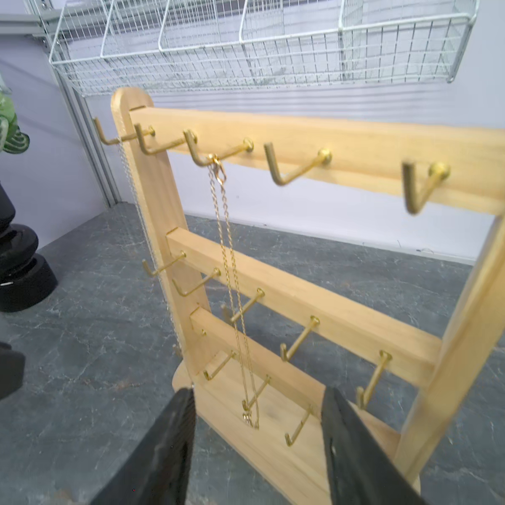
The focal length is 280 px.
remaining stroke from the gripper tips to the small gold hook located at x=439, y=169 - 2.8 centimeters
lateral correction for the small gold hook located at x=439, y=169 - Right
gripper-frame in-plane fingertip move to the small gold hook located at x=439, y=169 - Right 5.7 centimeters and up 6.8 centimeters
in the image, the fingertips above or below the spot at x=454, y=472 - Above
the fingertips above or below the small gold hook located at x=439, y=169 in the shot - Below
